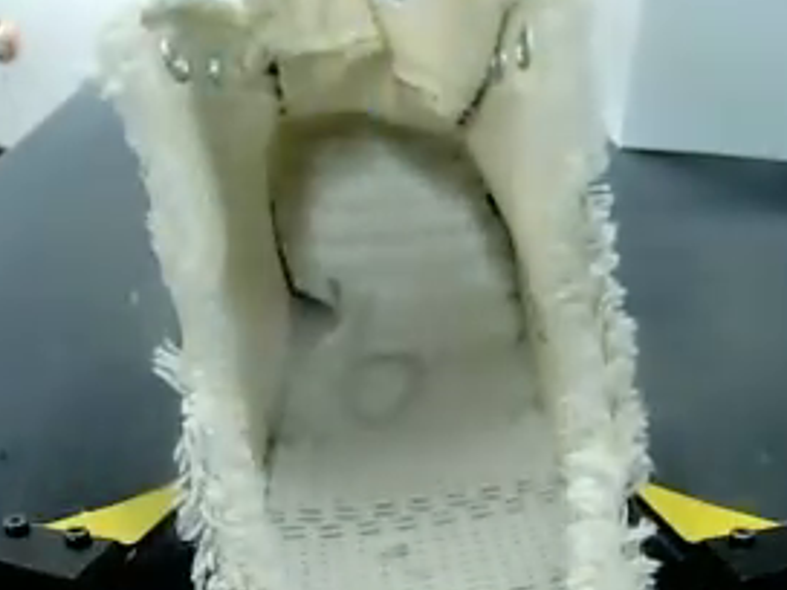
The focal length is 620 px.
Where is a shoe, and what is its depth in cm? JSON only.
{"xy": [409, 432], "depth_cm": 12.4}
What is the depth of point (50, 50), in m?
1.31
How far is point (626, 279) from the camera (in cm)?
21.7
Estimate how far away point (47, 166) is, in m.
0.29
